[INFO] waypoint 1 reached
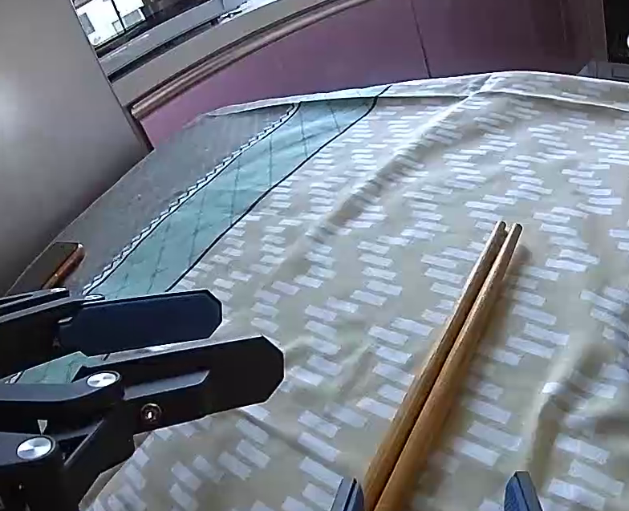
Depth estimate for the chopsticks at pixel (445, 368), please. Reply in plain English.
I'd say 14.6 centimeters.
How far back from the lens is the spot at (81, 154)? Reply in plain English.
Looks like 57.9 centimeters.
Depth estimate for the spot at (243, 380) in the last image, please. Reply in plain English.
12.8 centimeters from the camera.
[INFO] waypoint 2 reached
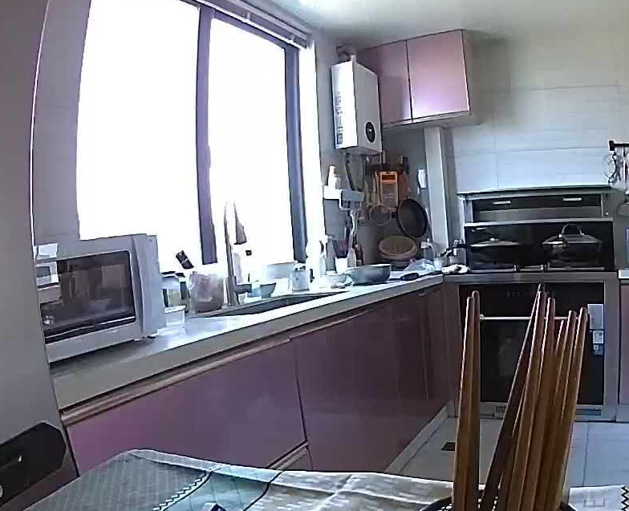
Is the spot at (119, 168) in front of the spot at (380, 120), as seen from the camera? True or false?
true
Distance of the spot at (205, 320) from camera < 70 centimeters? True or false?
false
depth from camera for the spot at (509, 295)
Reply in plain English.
Roughly 234.5 centimeters from the viewpoint.
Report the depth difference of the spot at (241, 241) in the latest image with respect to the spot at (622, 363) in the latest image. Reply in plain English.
-31.8 centimeters.
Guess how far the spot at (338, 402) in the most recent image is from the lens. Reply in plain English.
The depth is 155.8 centimeters.
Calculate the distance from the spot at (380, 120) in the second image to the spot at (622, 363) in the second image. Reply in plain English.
That's roughly 199.0 centimeters.
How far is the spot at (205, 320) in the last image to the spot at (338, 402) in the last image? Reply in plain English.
Looks like 50.9 centimeters.
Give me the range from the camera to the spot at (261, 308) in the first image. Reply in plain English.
Approximately 21.9 centimeters.
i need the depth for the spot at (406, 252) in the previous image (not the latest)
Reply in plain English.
Estimated at 21.0 centimeters.
